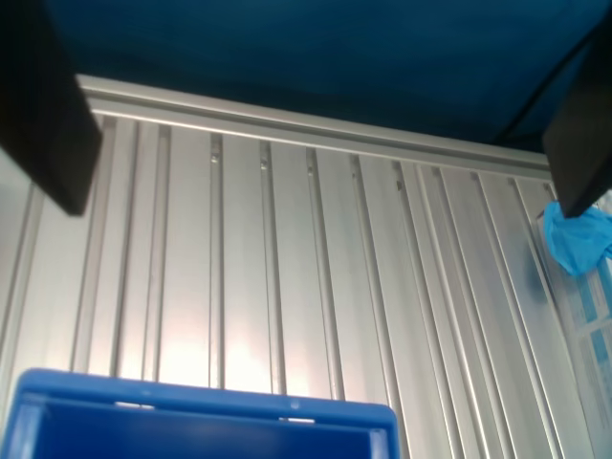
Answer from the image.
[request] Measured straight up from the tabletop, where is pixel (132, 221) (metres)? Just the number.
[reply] 0.000
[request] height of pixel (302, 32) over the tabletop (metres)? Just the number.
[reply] 0.024
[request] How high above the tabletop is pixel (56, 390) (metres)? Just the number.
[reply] 0.126
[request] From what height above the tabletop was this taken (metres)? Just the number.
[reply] 0.356
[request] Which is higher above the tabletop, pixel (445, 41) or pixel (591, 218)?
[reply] pixel (591, 218)
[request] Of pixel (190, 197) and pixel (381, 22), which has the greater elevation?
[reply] pixel (381, 22)
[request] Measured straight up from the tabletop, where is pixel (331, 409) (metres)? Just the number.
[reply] 0.129
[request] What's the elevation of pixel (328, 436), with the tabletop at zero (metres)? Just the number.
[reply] 0.116
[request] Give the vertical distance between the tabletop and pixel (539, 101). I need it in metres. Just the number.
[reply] 0.016
